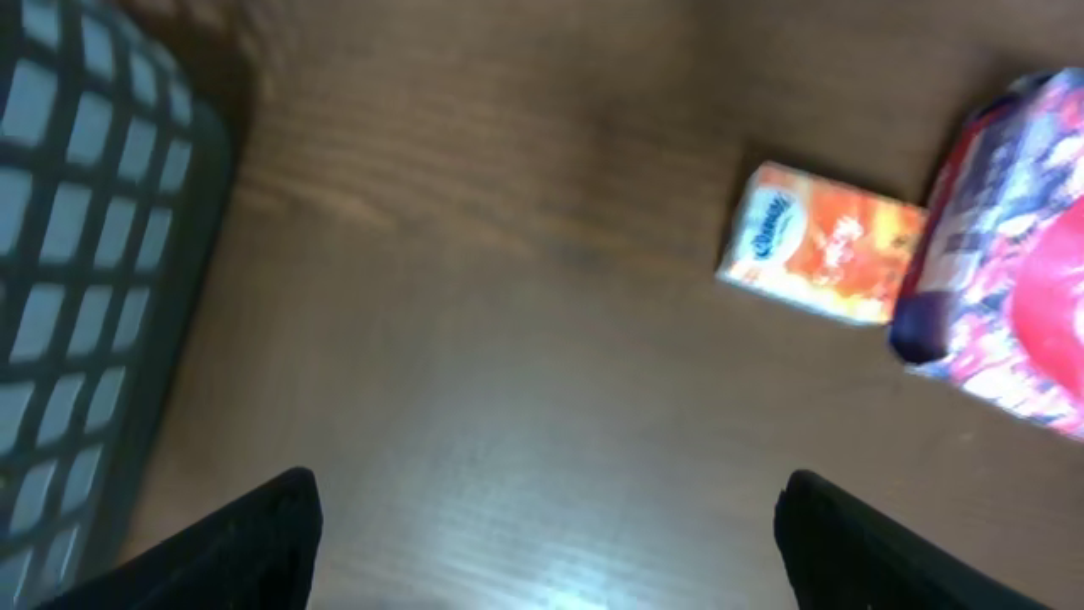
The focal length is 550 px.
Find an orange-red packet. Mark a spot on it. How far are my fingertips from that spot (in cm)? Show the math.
Where the fingertips would meet: at (540, 501), depth ≈ 9.5 cm
Orange-red packet: at (825, 236), depth ≈ 23.8 cm
Ahead = object depth - fingertip depth = 23.8 - 9.5 = 14.3 cm
Right of the fingertips ≈ 12.2 cm
Down from the fingertips ≈ -6.4 cm
Straight-line distance = √(ahead² + right² + down²) = √(14.3² + 12.2² + (-6.4)²) = 19.9 cm
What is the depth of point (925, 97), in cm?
26.5
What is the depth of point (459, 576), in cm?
27.7
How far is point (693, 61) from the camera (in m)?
0.276
